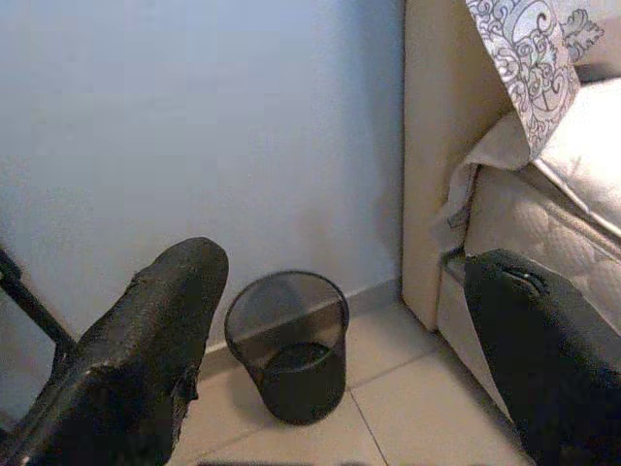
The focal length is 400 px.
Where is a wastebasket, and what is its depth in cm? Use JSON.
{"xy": [289, 344], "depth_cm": 97.8}
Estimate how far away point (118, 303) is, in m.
0.069
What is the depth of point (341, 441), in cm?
83.6
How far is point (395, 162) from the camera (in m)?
0.856
